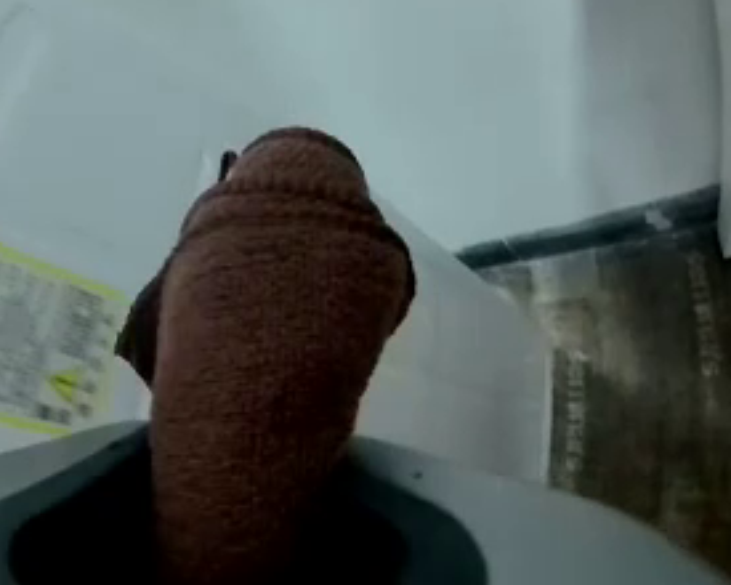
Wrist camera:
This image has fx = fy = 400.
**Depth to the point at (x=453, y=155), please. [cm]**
approx. 48.4 cm

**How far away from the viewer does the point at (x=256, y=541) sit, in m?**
approx. 0.077 m

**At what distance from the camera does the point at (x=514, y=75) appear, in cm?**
approx. 36.3 cm

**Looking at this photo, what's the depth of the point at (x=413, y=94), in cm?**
approx. 39.0 cm

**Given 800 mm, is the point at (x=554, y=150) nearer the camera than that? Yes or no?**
yes

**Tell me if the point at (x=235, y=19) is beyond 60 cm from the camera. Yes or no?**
no

